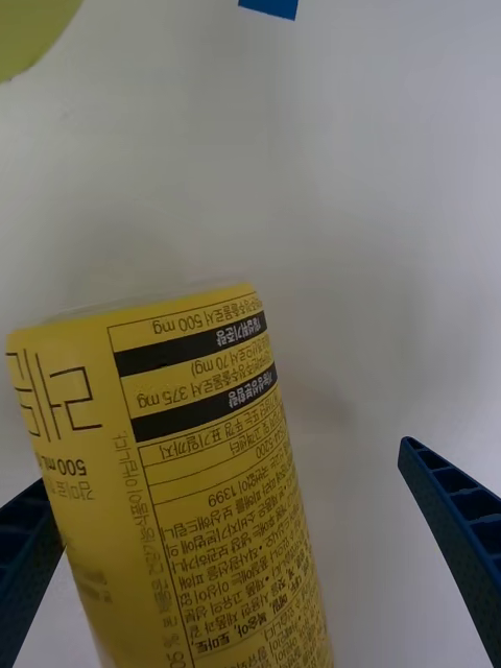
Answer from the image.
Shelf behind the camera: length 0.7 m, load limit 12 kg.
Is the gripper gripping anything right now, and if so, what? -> Nothing, it looks open
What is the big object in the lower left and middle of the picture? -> It is a yellow bottle with printing in Korean on its label.
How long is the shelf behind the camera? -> 0.7 m
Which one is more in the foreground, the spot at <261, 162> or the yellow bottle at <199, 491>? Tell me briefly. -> Looks like the yellow bottle at <199, 491>.
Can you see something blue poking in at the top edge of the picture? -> Yes, a small piece of something blue shows at the top edge.
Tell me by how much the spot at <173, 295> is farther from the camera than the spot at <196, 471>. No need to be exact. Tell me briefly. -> 57 millimeters more distance.
